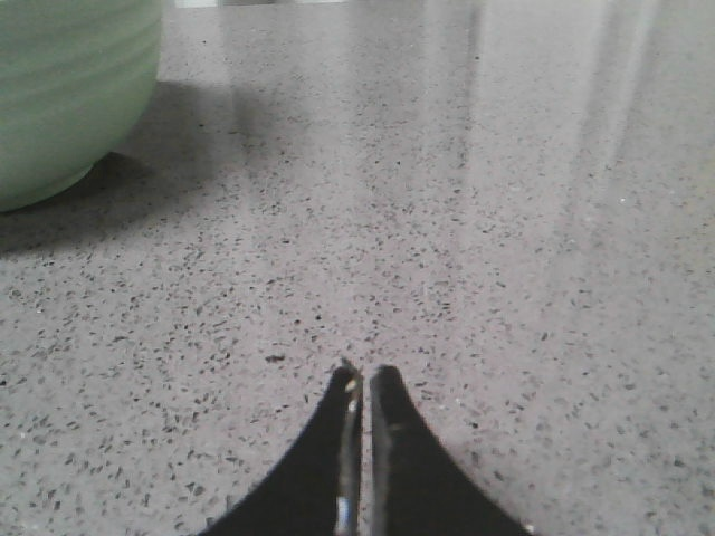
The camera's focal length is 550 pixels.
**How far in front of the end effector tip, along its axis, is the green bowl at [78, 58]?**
11.8 centimetres.

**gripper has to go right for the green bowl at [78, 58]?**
Nope.

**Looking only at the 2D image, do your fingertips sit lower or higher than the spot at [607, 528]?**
Higher.

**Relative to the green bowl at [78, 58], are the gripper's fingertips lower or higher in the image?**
Lower.

